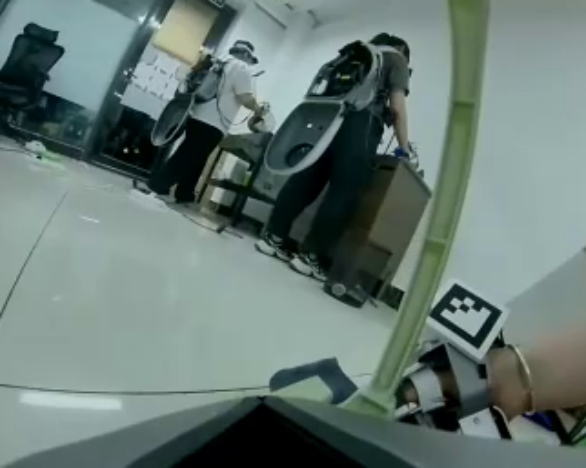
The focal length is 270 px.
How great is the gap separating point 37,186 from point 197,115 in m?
1.414

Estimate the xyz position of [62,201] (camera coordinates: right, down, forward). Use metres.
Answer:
(-0.678, -0.118, 0.655)

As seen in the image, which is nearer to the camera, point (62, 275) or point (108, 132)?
point (62, 275)

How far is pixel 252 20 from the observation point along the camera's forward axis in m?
3.141

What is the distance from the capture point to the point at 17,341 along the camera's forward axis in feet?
0.516

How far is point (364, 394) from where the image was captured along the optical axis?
0.138 meters

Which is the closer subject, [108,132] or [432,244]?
[432,244]

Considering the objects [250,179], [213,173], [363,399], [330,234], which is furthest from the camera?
[213,173]

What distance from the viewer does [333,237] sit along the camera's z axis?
1.420 meters

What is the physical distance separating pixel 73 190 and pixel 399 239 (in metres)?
1.638

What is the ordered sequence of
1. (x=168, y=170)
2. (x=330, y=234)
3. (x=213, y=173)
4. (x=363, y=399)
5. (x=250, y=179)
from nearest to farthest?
(x=363, y=399), (x=330, y=234), (x=168, y=170), (x=250, y=179), (x=213, y=173)

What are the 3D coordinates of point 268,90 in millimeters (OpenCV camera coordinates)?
(-282, -1889, 3441)

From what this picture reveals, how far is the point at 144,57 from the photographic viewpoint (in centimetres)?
272.2

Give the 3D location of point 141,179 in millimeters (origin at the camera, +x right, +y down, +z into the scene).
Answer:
(-1816, -705, 3020)

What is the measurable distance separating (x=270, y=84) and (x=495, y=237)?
10.360 feet

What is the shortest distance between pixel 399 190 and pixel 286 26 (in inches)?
130.83

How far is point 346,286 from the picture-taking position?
111.9 cm

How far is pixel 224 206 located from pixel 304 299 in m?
2.430

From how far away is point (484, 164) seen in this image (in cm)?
149.7

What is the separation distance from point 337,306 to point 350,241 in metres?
0.334

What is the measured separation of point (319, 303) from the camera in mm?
883

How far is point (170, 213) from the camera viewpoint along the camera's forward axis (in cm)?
139.1

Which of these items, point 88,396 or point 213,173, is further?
point 213,173
